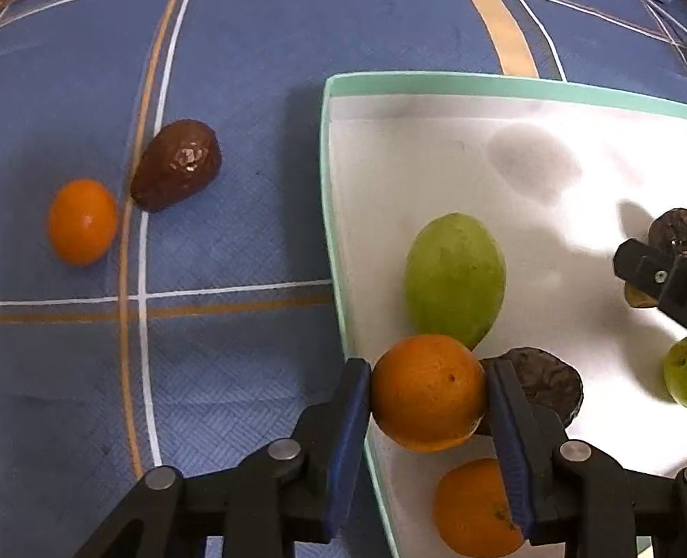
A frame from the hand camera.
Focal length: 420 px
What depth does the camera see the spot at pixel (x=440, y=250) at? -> 0.140 m
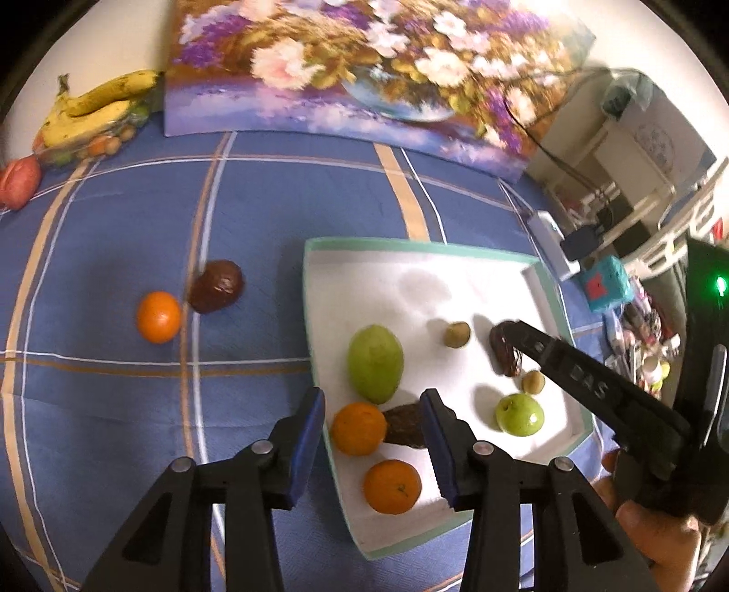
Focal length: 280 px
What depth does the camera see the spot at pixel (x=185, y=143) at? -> 0.232 m
